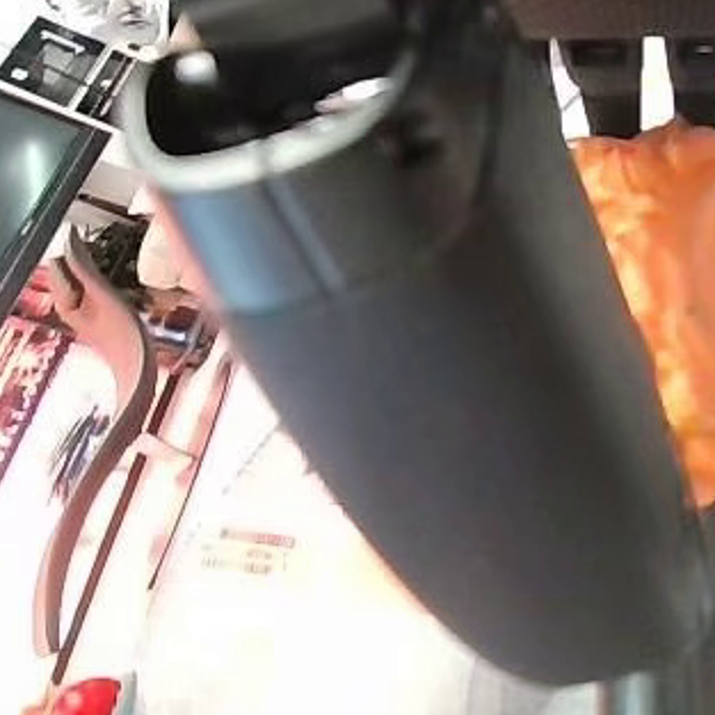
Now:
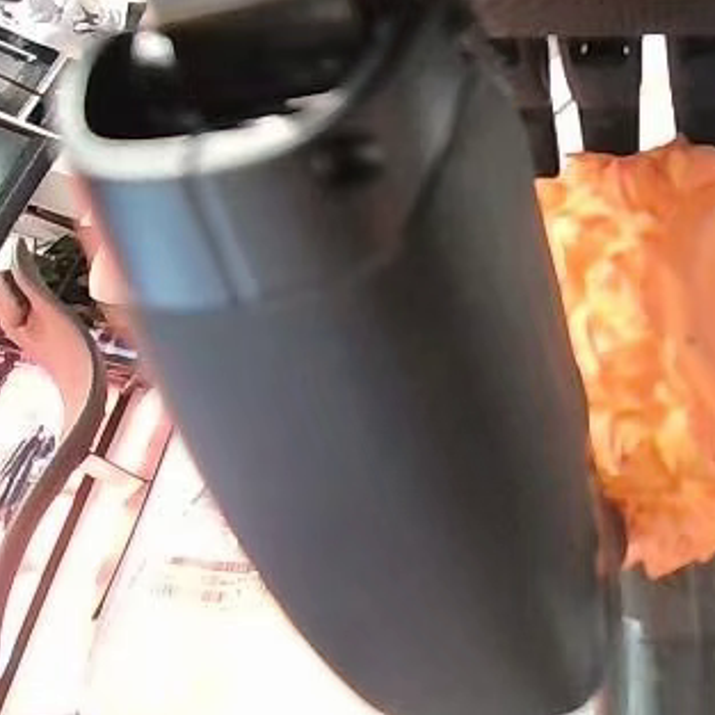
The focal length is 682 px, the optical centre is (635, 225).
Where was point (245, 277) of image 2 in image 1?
moved
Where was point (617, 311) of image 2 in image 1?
hidden
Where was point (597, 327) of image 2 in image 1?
hidden
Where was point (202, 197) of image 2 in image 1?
moved
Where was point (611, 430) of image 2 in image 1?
hidden
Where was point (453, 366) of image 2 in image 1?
on the gripper
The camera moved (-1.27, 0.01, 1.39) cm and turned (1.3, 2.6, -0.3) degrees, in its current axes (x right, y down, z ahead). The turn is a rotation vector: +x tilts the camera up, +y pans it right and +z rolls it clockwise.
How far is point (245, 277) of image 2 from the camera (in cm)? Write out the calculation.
In image 1: it moved, so can't triangulate
Depth by eye ~ 4.7 cm
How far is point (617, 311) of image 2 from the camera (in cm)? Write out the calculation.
In image 1: hidden, so can't triangulate
Depth by eye ~ 10.1 cm
